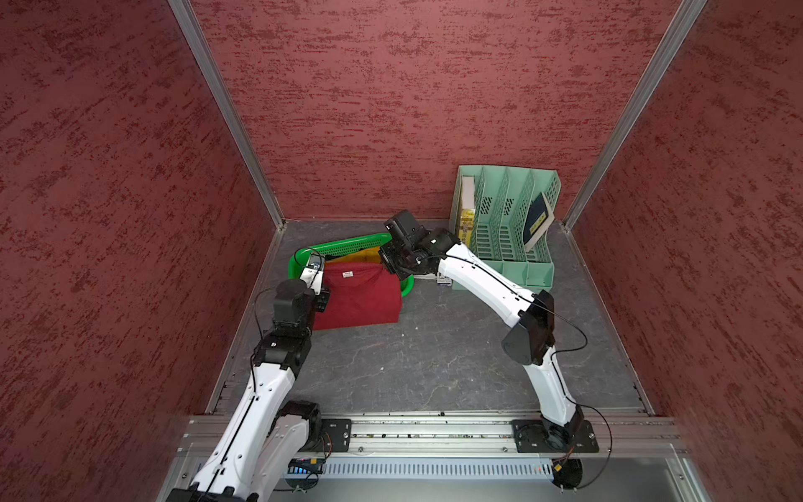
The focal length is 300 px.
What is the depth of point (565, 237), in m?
1.222
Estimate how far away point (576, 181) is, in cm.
112.5
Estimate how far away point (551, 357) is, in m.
0.587
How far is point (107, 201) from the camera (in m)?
0.559
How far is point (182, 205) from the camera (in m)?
0.743
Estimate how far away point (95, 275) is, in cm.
53.8
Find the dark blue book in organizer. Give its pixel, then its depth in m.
(540, 216), 1.040 m
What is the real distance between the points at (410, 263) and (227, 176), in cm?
64.9
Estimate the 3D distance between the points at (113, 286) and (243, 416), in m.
0.375
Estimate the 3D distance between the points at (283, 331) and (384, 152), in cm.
66.9
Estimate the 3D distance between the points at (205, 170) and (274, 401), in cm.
66.4
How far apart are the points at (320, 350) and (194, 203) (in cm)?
52.3
